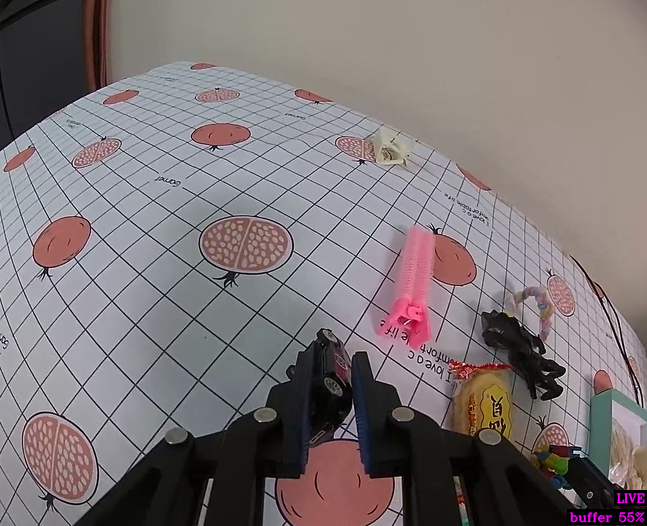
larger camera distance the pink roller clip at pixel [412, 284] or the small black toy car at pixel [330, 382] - the pink roller clip
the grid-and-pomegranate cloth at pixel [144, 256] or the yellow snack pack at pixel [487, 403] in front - the yellow snack pack
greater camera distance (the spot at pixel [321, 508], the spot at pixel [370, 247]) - the spot at pixel [370, 247]
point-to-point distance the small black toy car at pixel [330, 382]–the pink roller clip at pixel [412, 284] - 114 mm
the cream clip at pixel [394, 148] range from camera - 317 mm
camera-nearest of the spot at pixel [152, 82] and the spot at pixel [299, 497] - the spot at pixel [299, 497]
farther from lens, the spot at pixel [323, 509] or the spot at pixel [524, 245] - the spot at pixel [524, 245]
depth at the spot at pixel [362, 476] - 131 mm
